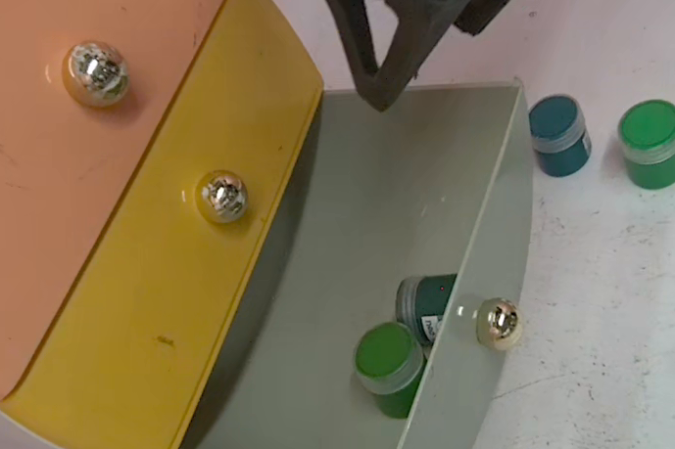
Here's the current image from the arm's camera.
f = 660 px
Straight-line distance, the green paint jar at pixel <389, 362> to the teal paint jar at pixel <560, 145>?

157mm

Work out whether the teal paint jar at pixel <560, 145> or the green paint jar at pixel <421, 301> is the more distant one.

the teal paint jar

